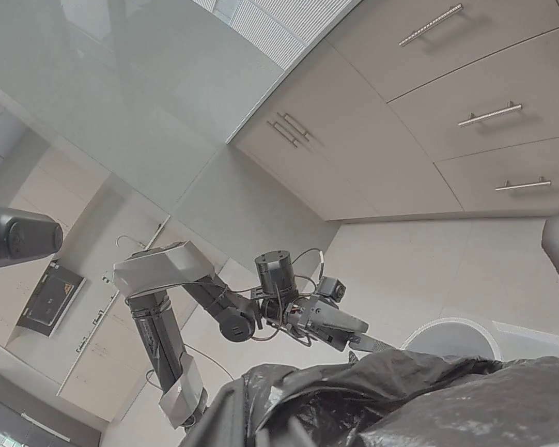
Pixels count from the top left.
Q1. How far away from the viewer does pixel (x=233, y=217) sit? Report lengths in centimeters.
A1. It's 126.8 cm away.

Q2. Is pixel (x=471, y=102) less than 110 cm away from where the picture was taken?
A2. Yes

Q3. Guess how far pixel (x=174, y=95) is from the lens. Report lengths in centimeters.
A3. The depth is 115.4 cm.

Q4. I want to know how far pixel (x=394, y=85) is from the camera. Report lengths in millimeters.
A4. I'd estimate 582 mm.

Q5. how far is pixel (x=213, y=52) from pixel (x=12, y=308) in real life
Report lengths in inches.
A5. 120.2 in

